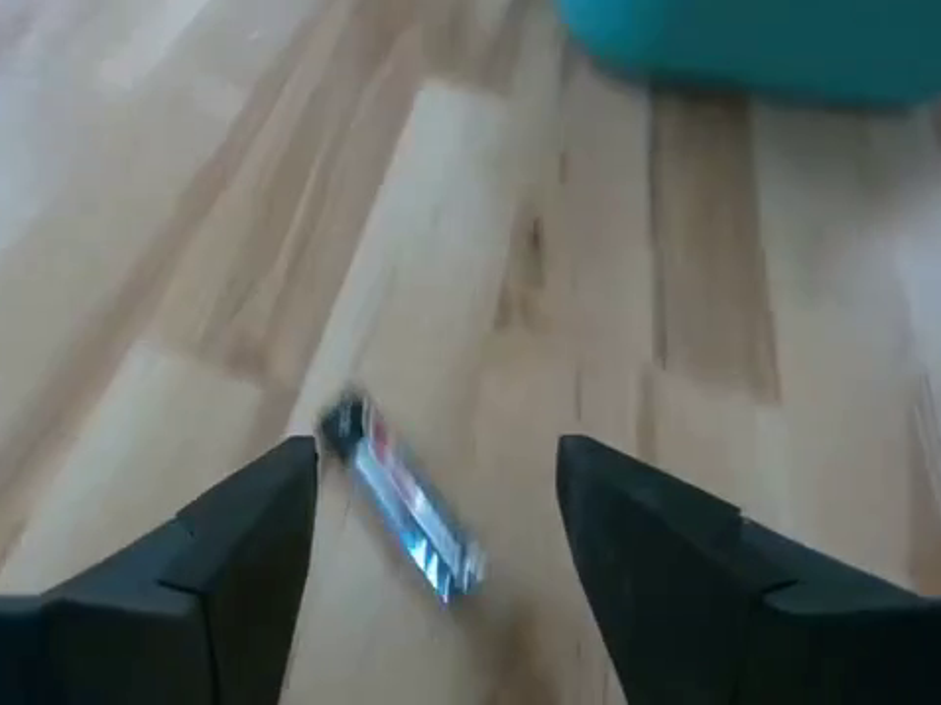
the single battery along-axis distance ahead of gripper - 3.1 centimetres.
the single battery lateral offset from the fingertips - Left 0.6 centimetres.
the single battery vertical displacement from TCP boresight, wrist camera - Down 2.7 centimetres.
